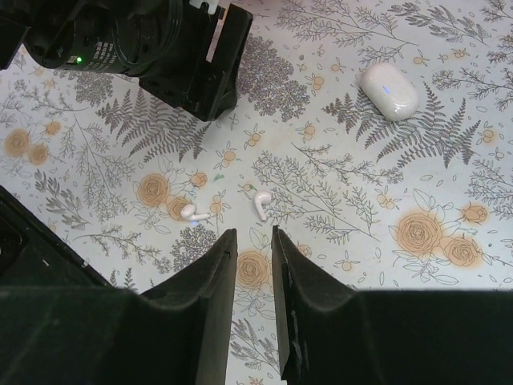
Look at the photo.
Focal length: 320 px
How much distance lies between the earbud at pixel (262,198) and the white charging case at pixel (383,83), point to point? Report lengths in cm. 17.1 cm or so.
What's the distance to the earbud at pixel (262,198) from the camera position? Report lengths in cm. I'd say 33.3 cm.
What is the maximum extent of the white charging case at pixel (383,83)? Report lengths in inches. It's about 2.6 in long.
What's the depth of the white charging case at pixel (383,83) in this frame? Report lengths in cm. 32.0 cm or so.
